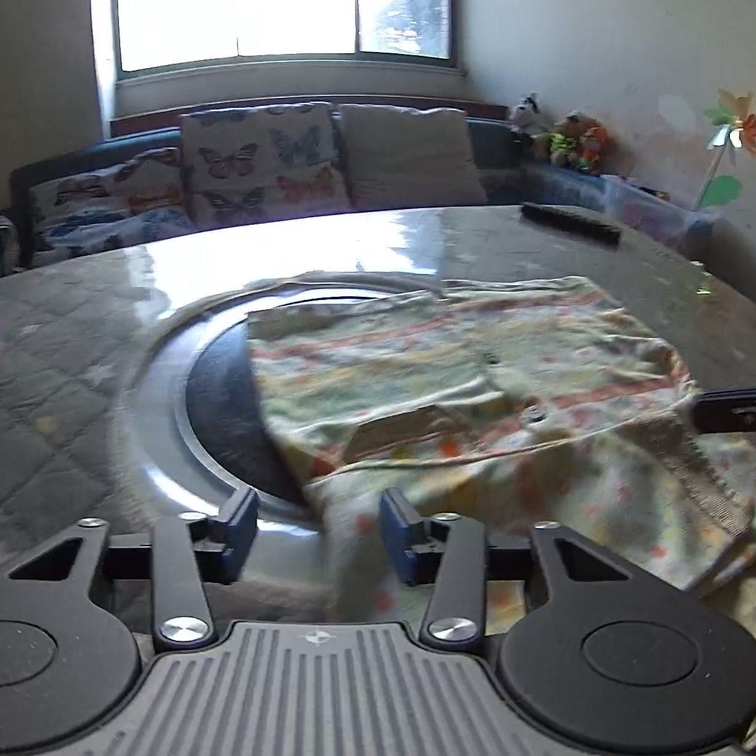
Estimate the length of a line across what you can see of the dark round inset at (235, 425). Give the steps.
True size ≈ 4.2 cm
Endpoints: (197, 438), (262, 417)
Apparent size = √((262 − 197)² + (438 − 417)²) = 68 px
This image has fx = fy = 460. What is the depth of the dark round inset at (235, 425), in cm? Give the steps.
Depth = focal length × true size / apparent size = 460 × 4.2 / 68 = 28.4 cm
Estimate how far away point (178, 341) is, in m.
0.357
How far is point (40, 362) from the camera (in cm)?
33.4
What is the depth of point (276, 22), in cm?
204.5
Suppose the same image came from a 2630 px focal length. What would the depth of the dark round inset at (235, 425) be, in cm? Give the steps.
Depth = focal length × true size / apparent size = 2630 × 4.2 / 68 = 162.4 cm
